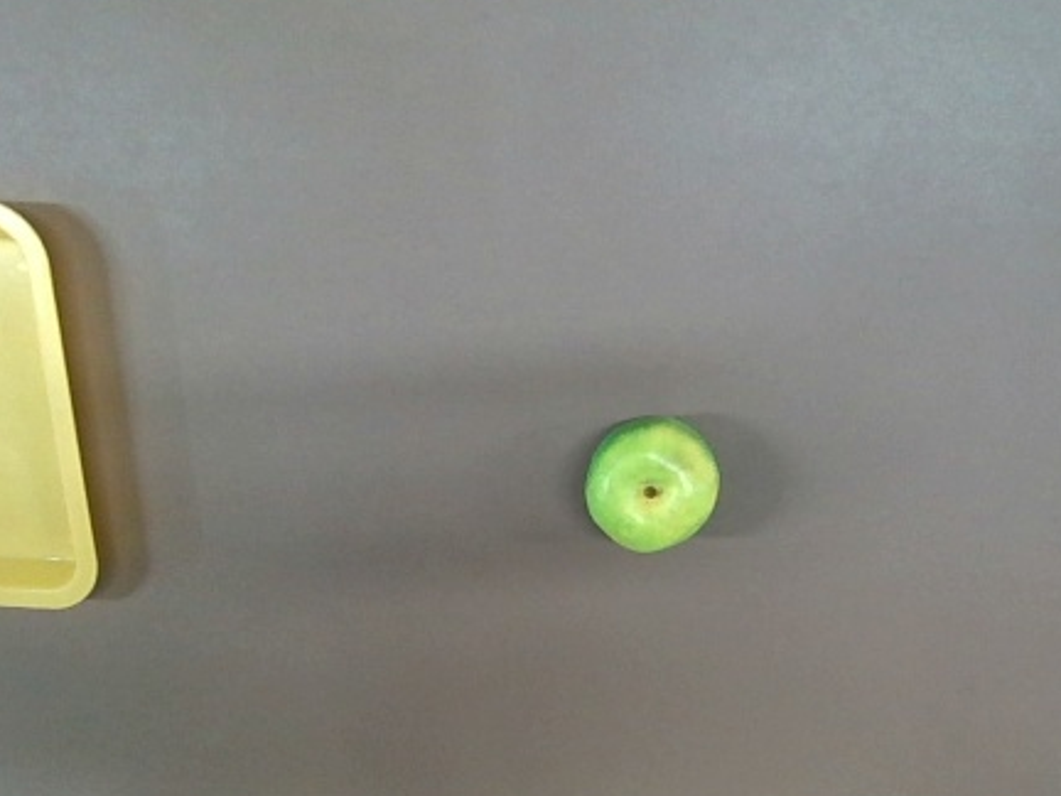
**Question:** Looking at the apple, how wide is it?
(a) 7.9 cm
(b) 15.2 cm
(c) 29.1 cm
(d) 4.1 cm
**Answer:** a

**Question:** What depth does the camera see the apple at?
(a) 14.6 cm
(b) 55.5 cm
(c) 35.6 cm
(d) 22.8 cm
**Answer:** b

